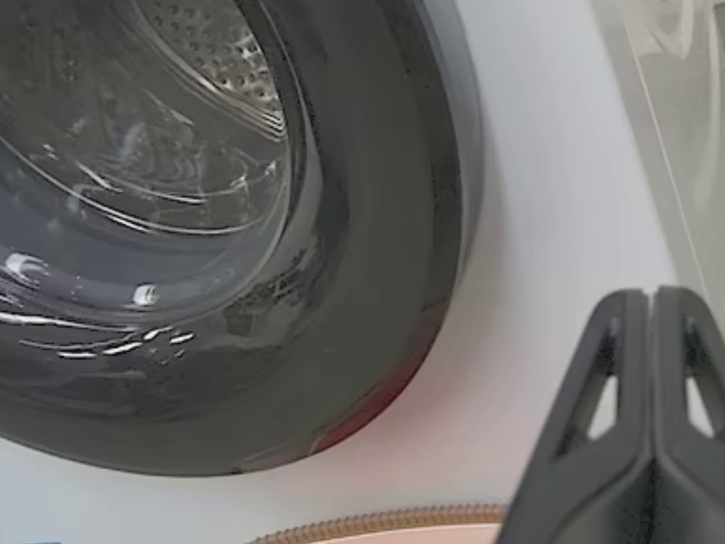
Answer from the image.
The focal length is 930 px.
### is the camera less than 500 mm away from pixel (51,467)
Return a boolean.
False

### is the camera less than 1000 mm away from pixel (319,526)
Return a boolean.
True

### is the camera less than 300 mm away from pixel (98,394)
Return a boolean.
False

